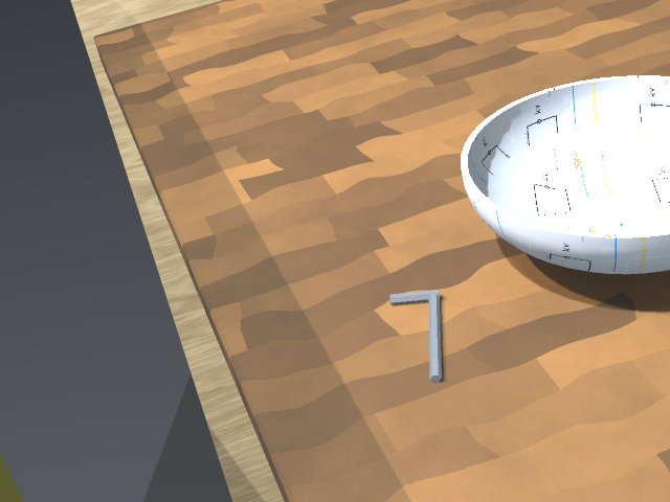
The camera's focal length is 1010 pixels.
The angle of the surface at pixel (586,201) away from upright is 90°.
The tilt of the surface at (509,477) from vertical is 90°.
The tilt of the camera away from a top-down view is 57°.
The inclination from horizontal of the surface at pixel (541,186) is 29°.
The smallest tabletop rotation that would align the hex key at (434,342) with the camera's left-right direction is 86°.
